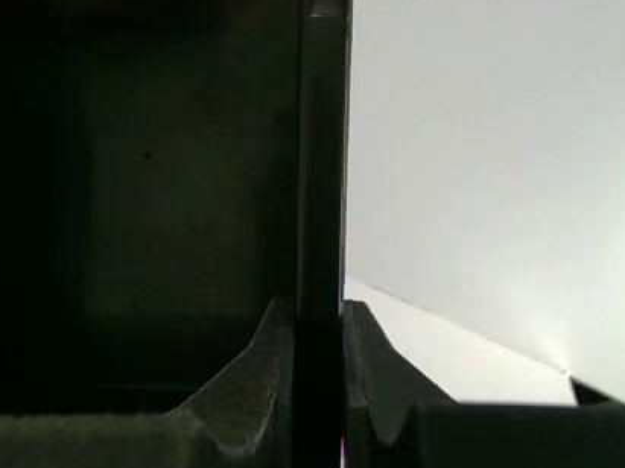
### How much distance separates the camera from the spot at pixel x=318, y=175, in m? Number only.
0.111

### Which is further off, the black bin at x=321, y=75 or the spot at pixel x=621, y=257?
spot at pixel x=621, y=257

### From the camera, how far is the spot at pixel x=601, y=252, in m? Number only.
0.467

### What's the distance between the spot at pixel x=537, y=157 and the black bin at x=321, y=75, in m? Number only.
0.374

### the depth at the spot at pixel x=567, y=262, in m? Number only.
0.474

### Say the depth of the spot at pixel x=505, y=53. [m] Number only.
0.413

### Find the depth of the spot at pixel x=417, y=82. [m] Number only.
0.430

